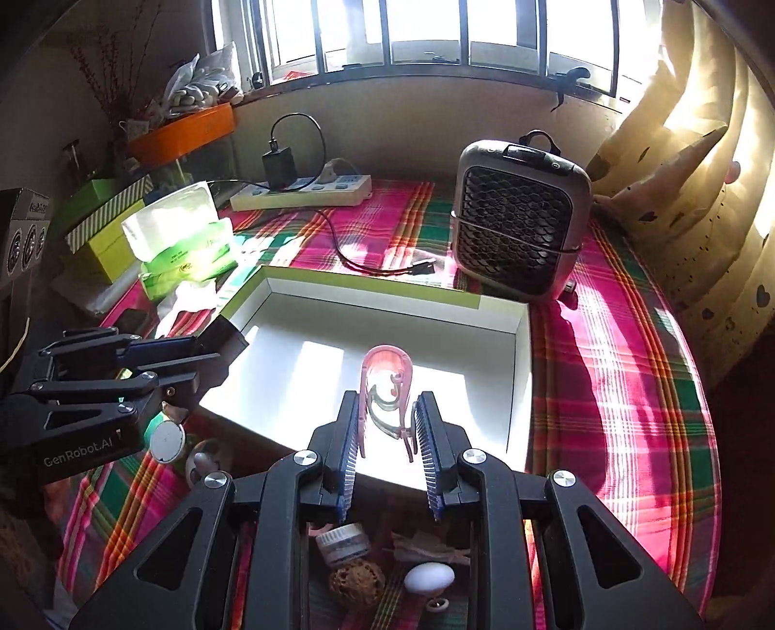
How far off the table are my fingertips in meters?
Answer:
The drop is 0.063 m.
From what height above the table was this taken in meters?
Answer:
It's 0.182 m up.
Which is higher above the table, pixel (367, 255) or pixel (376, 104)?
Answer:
It's pixel (376, 104).
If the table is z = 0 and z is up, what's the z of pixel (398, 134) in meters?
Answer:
Its height is 0.074 m.
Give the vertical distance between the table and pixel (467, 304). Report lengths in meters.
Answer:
Its height is 0.026 m.
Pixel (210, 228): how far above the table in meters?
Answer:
Its height is 0.048 m.
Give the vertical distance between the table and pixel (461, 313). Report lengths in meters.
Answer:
It's 0.016 m up.
